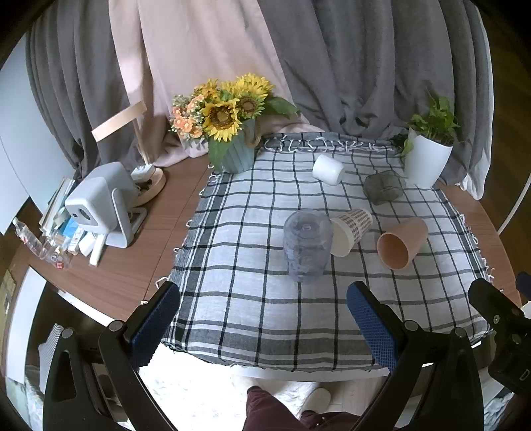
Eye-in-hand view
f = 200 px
Q: Locate the counter and estimate the distance from the camera (centimetres).
A: (133, 265), 39.6 cm
Q: Any checked cloth in view? True or false?
A: True
Q: How much distance separates the camera from the houndstooth paper cup?
A: Estimated at 31.1 cm.
Q: Point to a white cup.
A: (328, 170)
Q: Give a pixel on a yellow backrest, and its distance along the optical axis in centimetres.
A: This photo doesn't show any yellow backrest.
